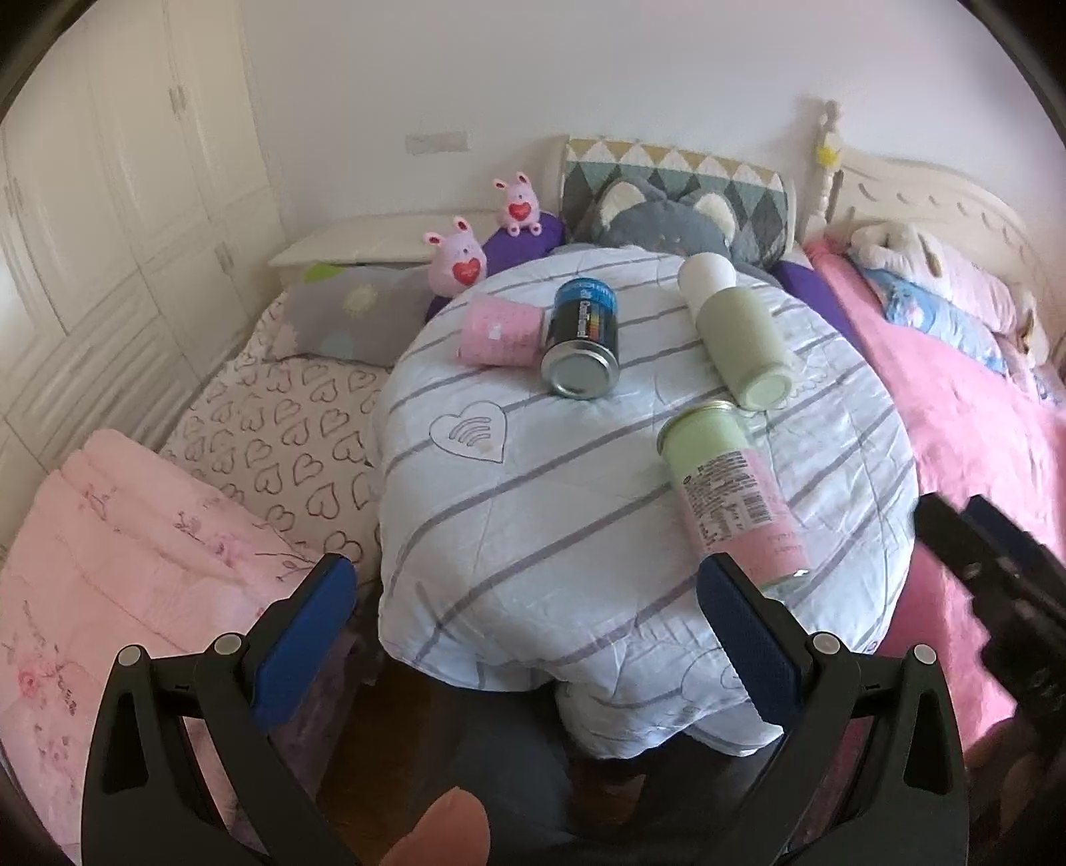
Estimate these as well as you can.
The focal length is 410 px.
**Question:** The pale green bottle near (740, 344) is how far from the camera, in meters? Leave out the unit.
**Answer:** 0.316

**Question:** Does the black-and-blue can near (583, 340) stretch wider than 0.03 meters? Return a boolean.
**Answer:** True

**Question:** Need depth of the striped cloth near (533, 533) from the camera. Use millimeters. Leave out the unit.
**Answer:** 267

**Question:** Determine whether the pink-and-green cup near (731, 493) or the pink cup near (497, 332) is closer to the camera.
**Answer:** pink-and-green cup

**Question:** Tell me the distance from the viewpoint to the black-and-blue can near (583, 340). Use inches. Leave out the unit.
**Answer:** 12.1

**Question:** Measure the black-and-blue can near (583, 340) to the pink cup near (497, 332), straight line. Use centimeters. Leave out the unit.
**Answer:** 7.9

